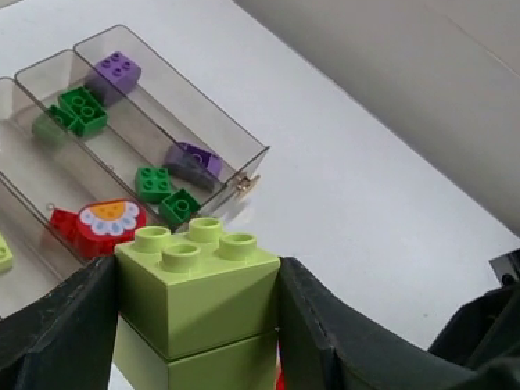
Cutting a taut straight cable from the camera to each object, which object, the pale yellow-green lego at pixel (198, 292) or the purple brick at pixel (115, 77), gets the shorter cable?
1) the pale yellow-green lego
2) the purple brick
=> 1
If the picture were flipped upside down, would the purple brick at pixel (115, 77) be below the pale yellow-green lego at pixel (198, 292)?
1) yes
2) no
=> 1
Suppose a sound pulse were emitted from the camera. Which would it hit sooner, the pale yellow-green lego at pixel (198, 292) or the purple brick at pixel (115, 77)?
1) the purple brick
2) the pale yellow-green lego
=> 2
